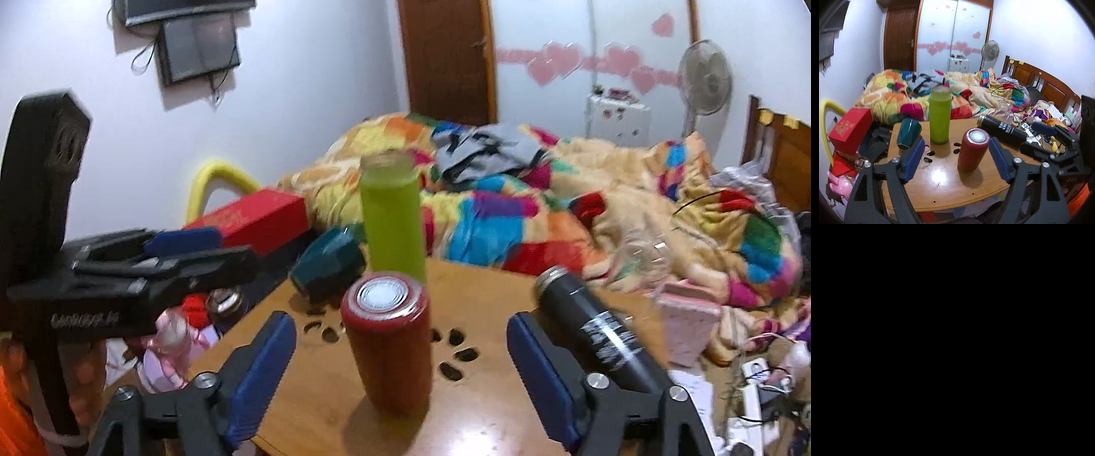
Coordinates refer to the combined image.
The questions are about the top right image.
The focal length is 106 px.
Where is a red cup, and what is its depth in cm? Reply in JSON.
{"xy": [973, 149], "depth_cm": 20.2}
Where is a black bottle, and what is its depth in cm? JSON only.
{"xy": [1002, 128], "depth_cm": 36.8}
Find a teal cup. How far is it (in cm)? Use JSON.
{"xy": [908, 133], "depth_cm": 28.8}
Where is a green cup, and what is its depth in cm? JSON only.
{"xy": [939, 114], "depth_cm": 28.0}
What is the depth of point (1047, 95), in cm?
96.4
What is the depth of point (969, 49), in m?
2.04
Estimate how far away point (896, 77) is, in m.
0.91
